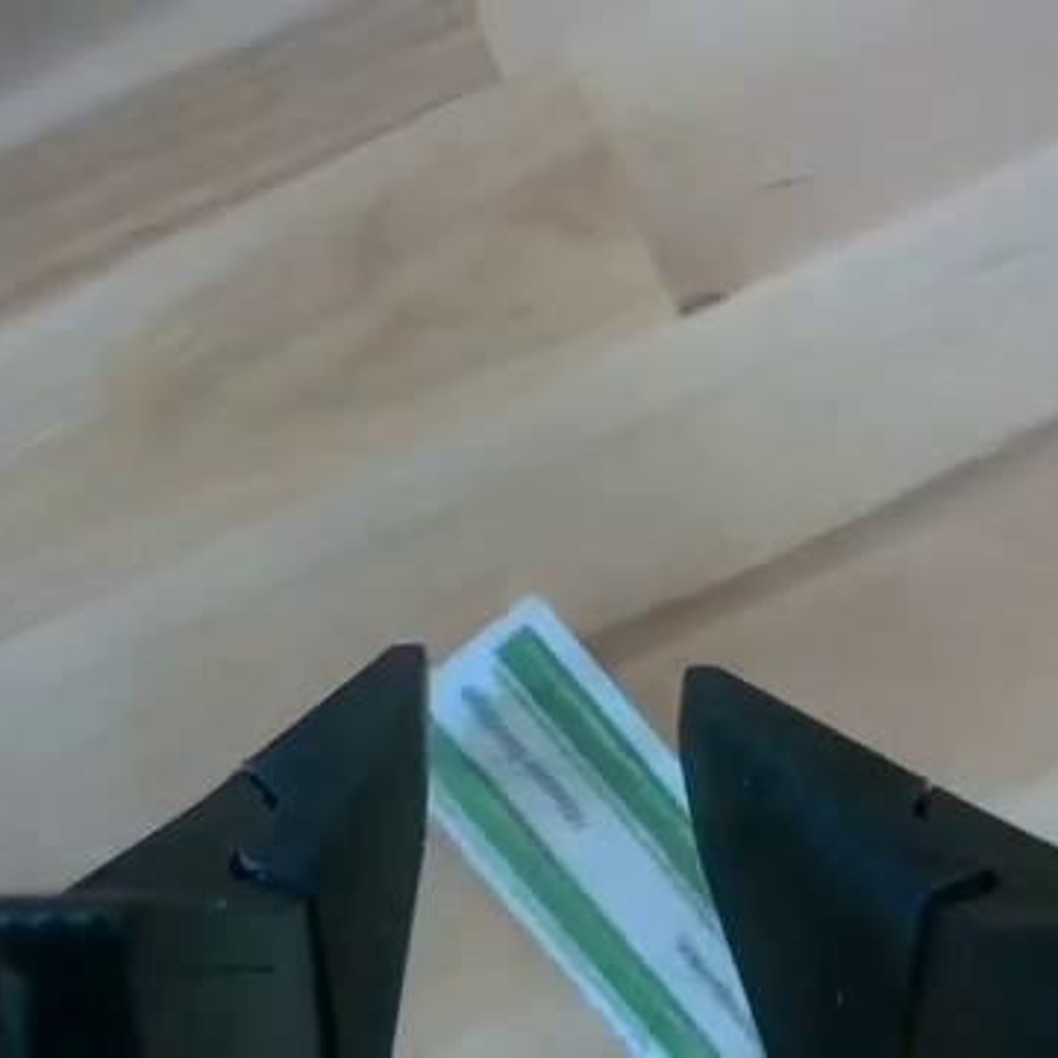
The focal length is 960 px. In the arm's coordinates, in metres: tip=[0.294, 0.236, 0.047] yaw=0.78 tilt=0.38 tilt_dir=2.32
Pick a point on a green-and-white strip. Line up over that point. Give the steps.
Green-and-white strip: at (556, 800)
Spot straight below the gripper: (534, 668)
Gap right in the picture ≈ 0.004 m
Gap up in the picture ≈ -0.020 m
Picture right, in the arm's axes = (cos(yaw), sin(yaw)) = (cos(0.78), sin(0.78)) = (0.711, 0.703)
Picture up, in the arm's axes = (-sin(yaw), cos(yaw)) = (-0.703, 0.711)
Move = gap right * picture right + gap up * picture up = 0.004 * (0.711, 0.703) + (-0.020) * (-0.703, 0.711) = (0.017, -0.011) m
Target = tip + move = (0.294, 0.236) + (0.017, -0.011) = (0.311, 0.225) m
Distance to move = sqrt(0.017^2 + (-0.011)^2) = 0.02025 m
Lined up to begin with (within 0.02 m)? 0.02025 >= 0.02, so no
